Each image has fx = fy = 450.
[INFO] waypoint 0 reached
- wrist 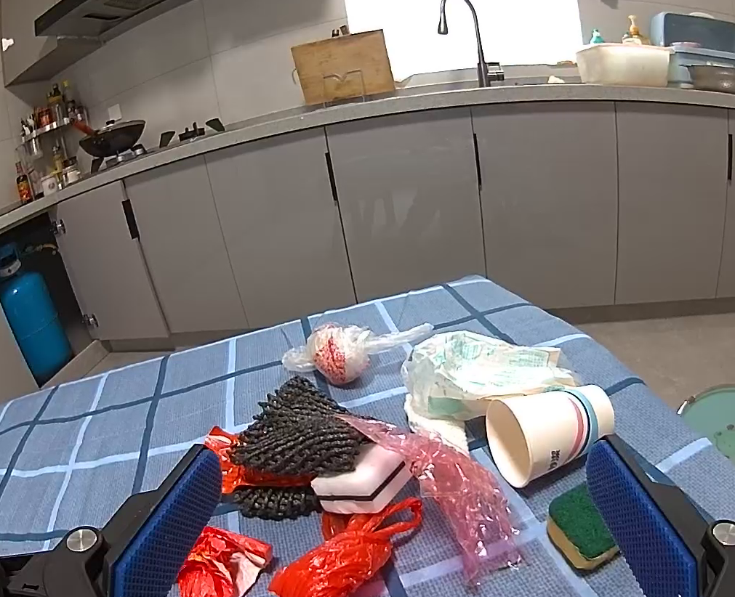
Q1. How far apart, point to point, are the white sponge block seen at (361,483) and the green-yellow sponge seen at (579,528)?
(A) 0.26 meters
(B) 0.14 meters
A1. (B) 0.14 meters

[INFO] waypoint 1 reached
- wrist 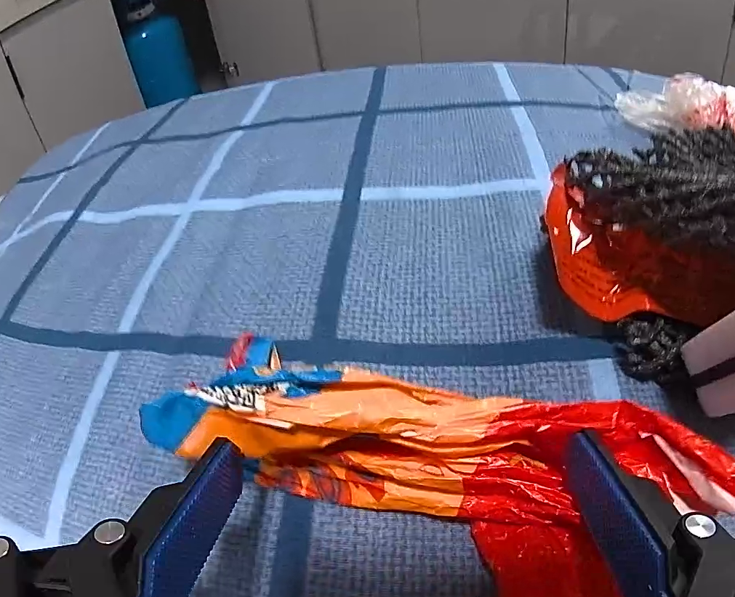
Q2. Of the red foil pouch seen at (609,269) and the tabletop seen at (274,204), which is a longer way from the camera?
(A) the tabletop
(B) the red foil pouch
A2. (A) the tabletop

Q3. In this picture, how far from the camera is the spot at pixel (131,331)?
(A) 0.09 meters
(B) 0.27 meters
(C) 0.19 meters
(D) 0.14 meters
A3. (C) 0.19 meters

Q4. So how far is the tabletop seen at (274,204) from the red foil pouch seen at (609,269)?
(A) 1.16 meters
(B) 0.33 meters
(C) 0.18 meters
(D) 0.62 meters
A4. (C) 0.18 meters

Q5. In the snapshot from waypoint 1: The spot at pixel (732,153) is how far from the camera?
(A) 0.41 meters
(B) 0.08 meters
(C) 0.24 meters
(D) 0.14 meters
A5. (D) 0.14 meters

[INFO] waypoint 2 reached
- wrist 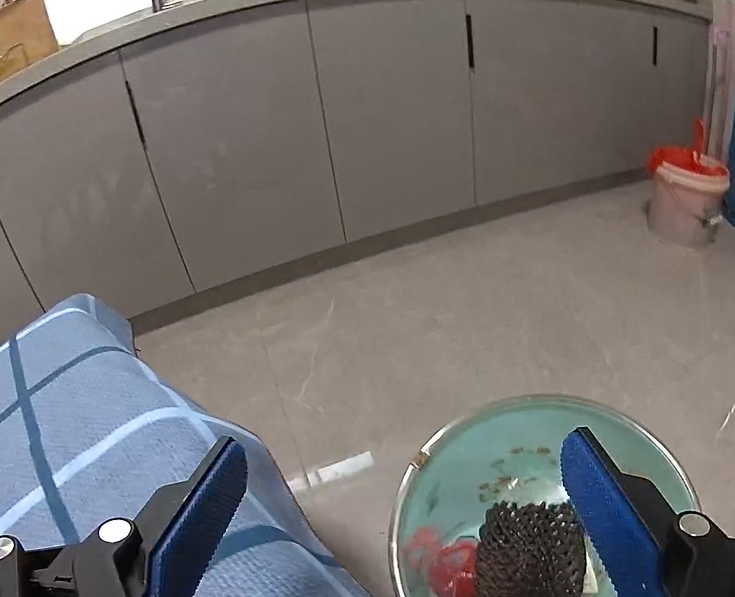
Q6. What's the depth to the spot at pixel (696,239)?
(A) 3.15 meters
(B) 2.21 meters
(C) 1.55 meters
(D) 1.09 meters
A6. (D) 1.09 meters

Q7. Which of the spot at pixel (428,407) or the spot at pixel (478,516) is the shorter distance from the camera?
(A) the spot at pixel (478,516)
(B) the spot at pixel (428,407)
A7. (A) the spot at pixel (478,516)

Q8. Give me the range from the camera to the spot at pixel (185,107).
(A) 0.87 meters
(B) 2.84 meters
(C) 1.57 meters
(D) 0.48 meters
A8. (A) 0.87 meters

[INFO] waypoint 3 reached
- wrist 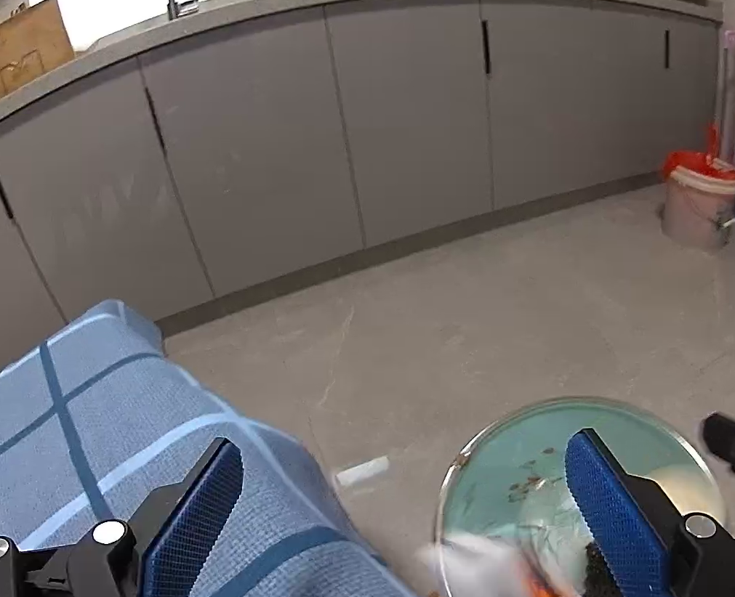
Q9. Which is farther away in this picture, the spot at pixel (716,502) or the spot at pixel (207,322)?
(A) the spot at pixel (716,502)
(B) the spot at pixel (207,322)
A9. (B) the spot at pixel (207,322)

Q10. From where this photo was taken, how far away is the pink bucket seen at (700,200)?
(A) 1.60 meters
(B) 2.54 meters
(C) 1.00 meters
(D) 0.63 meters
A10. (C) 1.00 meters

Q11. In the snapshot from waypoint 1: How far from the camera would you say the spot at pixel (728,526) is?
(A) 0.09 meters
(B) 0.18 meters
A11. (A) 0.09 meters

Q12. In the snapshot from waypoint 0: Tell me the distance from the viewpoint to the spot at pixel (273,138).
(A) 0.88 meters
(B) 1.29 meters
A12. (B) 1.29 meters

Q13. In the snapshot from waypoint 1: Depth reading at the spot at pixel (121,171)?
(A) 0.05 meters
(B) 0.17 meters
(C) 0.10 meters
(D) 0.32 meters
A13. (D) 0.32 meters

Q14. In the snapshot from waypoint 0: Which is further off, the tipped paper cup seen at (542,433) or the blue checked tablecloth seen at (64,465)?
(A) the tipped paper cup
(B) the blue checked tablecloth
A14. (B) the blue checked tablecloth

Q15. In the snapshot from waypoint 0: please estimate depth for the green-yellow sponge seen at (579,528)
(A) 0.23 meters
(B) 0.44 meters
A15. (A) 0.23 meters

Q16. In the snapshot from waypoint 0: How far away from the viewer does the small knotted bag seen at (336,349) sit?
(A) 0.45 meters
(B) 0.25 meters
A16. (A) 0.45 meters

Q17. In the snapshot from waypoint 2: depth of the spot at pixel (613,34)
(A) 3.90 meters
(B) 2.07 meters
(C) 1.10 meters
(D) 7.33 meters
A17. (C) 1.10 meters

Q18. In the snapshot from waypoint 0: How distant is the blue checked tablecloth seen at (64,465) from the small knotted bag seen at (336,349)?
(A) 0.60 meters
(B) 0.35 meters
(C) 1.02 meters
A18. (B) 0.35 meters

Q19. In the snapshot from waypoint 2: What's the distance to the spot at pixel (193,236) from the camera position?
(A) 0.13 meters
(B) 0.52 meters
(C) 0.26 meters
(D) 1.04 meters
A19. (D) 1.04 meters

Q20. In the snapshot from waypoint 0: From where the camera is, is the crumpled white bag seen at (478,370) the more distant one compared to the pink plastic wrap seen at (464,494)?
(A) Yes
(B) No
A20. (A) Yes

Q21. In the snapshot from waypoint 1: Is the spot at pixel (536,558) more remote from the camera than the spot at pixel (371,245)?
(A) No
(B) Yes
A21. (A) No

